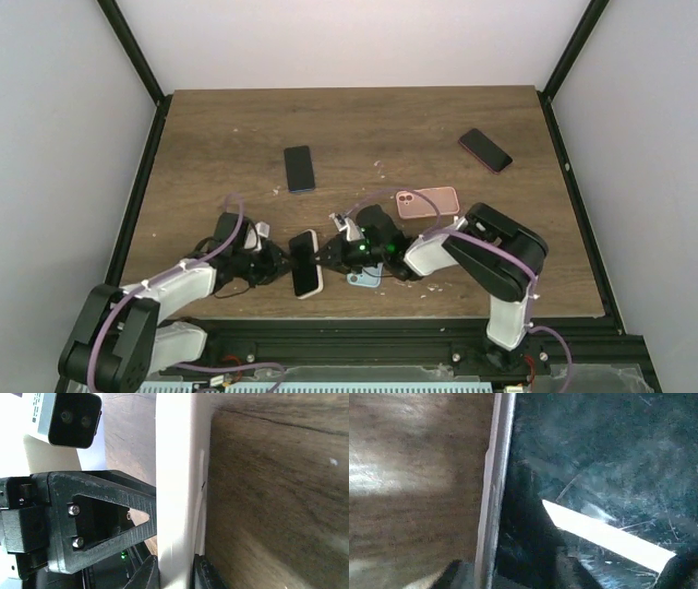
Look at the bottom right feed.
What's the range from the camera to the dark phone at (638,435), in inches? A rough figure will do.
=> 4
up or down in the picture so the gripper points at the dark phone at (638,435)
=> up
